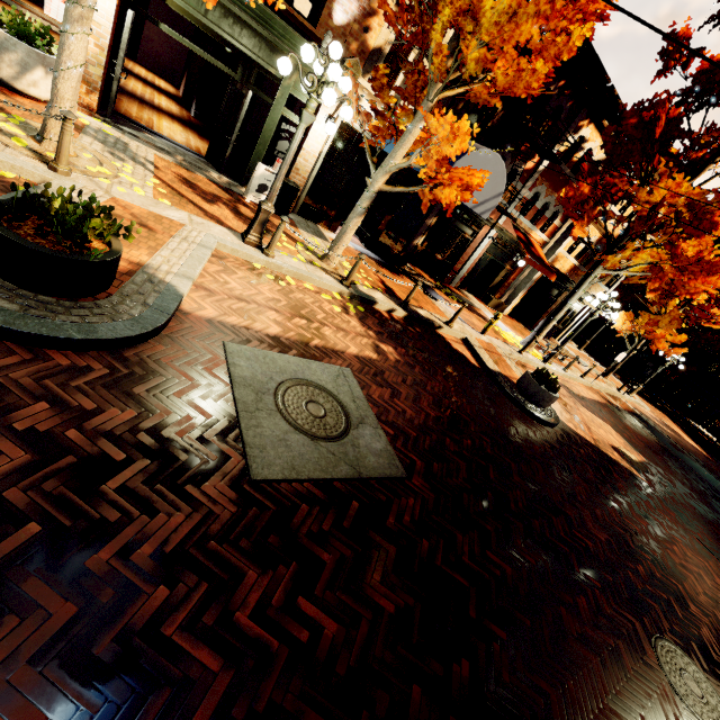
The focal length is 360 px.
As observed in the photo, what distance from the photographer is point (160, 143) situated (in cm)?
923

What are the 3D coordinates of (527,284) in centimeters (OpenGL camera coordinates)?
(890, 405, -1919)

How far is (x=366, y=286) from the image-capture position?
31.4 ft

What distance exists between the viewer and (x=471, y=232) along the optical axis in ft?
54.1

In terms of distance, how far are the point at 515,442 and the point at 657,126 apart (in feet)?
35.4

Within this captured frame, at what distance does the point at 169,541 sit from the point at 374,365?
444cm

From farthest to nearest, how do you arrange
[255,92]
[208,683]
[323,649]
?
1. [255,92]
2. [323,649]
3. [208,683]

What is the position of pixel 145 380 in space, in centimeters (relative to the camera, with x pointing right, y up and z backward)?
(-208, -20, -350)

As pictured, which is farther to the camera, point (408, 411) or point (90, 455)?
point (408, 411)

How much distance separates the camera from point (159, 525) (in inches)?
101

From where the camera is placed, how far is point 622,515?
289 inches

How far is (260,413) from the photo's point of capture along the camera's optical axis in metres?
3.97

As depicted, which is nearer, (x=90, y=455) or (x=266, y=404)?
(x=90, y=455)

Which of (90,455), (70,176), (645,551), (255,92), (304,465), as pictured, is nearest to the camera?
(90,455)

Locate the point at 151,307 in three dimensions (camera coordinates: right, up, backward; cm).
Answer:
(-240, 60, -413)

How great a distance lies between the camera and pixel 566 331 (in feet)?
78.5

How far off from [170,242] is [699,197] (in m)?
14.0

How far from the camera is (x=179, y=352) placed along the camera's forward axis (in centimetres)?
405

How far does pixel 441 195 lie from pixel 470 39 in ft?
8.30

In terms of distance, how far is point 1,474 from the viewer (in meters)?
2.31

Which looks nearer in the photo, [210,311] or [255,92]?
[210,311]

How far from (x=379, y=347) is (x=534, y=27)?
19.6ft

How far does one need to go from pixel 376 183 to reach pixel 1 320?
286 inches
